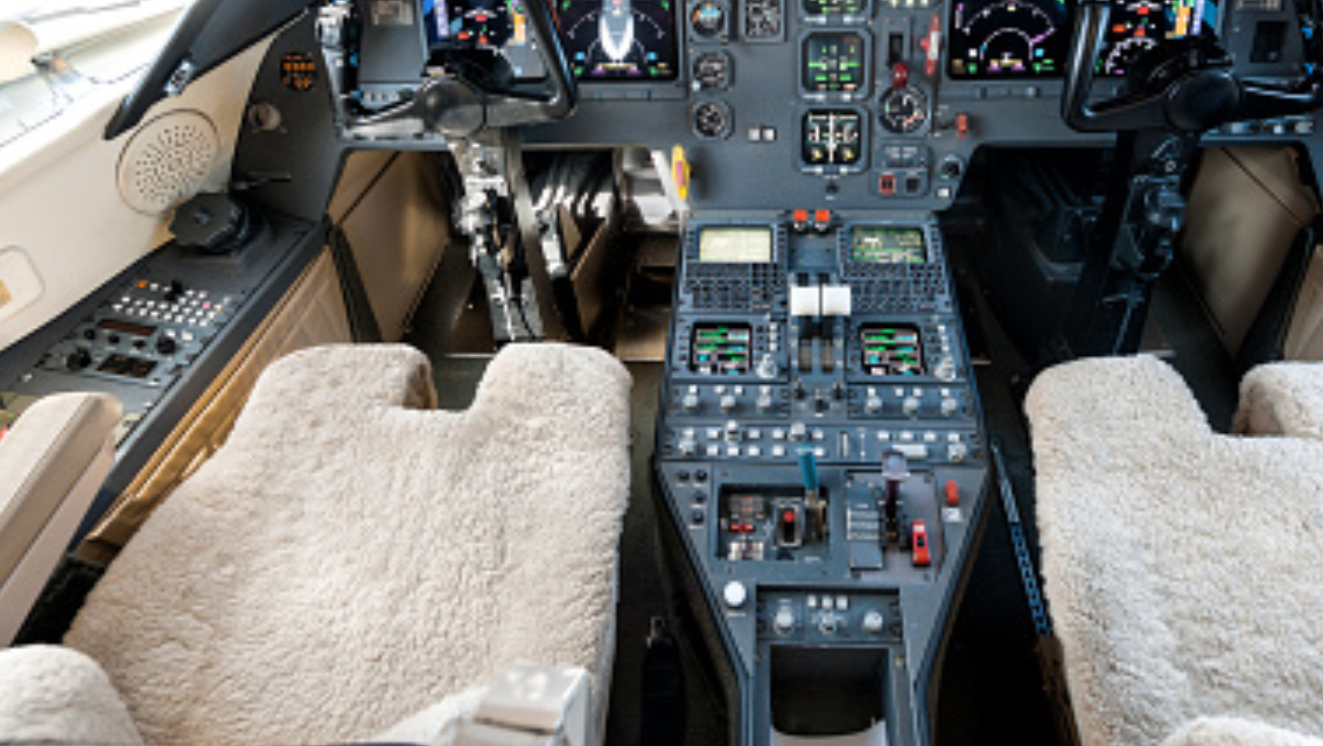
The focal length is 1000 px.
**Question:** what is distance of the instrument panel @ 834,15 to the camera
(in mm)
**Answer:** 1333 millimetres

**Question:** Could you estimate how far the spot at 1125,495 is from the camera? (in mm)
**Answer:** 907 millimetres

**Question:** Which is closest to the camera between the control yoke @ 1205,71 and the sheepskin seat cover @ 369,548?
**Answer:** the sheepskin seat cover

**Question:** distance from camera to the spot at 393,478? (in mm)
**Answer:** 908 millimetres

